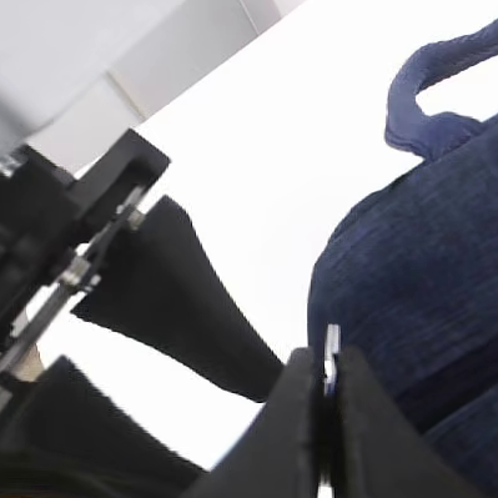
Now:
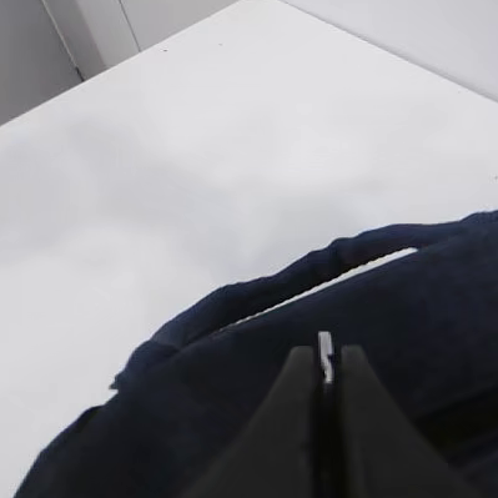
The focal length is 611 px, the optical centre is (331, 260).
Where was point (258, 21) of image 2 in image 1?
out of view
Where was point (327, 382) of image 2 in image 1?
on the gripper
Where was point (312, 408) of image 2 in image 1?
on the gripper
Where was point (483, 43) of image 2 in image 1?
out of view
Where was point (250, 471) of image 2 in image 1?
on the gripper
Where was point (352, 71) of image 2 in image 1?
out of view
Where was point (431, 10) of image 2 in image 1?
out of view
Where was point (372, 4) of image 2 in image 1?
out of view
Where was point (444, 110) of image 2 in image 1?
out of view
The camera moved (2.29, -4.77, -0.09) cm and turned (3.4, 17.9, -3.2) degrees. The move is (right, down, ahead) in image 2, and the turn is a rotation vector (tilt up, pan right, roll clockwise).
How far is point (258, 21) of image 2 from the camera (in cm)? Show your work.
Same point in image 1: out of view, so can't triangulate
Depth ≈ 69.3 cm
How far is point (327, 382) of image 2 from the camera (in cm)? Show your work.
Same point in image 1: it moves with the camera, so can't triangulate
Depth ≈ 10.2 cm
